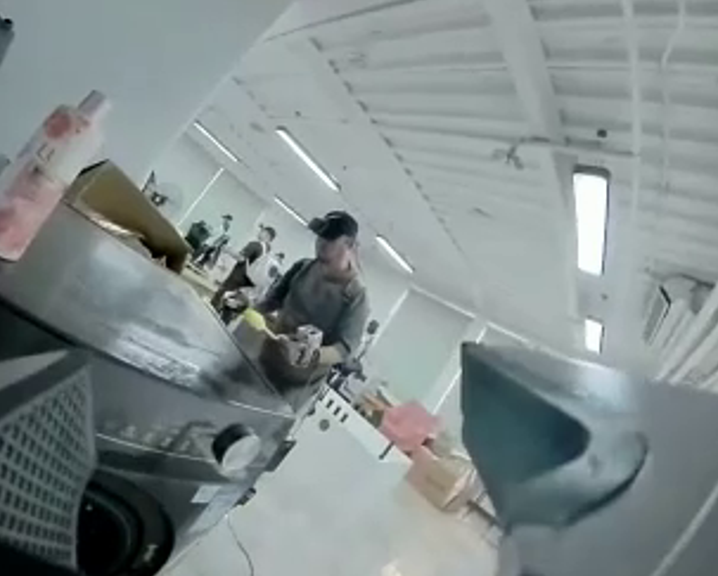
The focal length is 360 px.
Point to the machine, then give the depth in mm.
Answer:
(107, 316), 386 mm

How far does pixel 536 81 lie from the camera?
4.992 ft

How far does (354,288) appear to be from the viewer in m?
1.70

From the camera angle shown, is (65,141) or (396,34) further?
(396,34)

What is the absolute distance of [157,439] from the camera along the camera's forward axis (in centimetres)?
39.7

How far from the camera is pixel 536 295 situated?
15.327ft

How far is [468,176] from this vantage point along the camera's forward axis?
302.5 centimetres

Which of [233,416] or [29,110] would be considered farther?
[29,110]

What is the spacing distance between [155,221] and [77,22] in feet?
3.07

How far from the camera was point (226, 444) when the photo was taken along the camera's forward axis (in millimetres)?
477

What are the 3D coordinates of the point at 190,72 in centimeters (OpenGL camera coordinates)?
(-77.8, 100.2, -133.9)

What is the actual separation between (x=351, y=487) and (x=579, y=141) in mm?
2870

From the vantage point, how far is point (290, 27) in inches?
72.91

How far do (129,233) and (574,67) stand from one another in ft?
7.06

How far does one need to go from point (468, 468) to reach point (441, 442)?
2.401 ft

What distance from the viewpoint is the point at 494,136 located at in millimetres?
2279

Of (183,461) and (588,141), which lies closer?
(183,461)

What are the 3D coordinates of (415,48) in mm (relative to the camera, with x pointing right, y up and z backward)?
(413, 1417, -1875)
